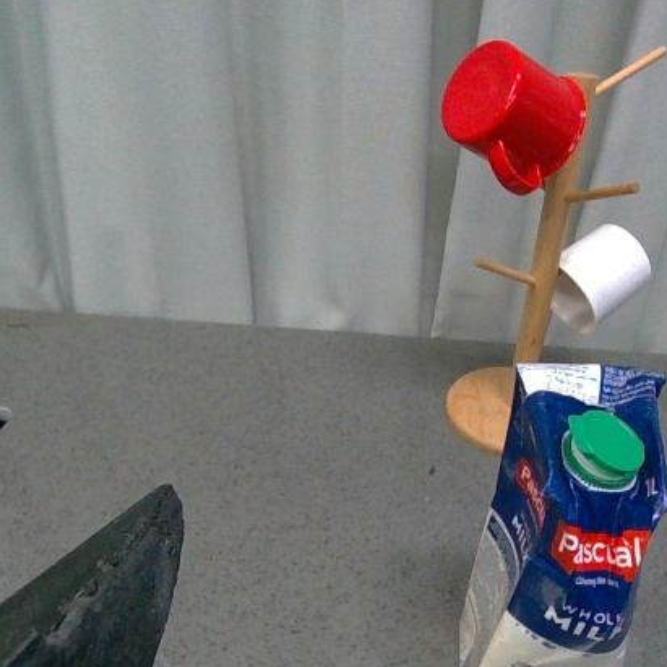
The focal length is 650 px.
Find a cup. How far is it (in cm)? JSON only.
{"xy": [606, 265], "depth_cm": 51.3}
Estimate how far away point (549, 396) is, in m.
0.27
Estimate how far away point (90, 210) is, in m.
0.65
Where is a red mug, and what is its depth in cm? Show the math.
Location: (512, 111)
Edges: (461, 63), (567, 160)
Size in the image = sqrt((567 - 461)^2 + (160 - 63)^2) = 144 px
Physical size: about 9.3 cm
Depth = focal length * physical size / size in the image = 650 * 9.3 / 144 = 42.0 cm
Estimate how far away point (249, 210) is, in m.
0.66
